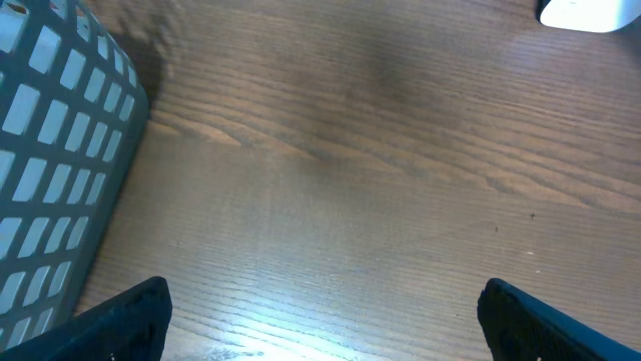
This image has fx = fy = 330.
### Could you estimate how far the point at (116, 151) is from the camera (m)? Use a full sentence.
The distance from the camera to the point at (116, 151) is 0.278 m.

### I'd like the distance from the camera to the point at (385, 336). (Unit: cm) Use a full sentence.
The camera is separated from the point at (385, 336) by 29.9 cm.

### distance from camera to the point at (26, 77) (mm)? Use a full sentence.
From the lens, the point at (26, 77) is about 171 mm away.

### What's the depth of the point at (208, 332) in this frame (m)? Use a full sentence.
In camera coordinates, the point at (208, 332) has a depth of 0.300 m.

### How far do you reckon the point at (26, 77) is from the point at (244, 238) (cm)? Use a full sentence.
As the crow flies, the point at (26, 77) to the point at (244, 238) is 19.6 cm.

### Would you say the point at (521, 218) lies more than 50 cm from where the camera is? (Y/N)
N

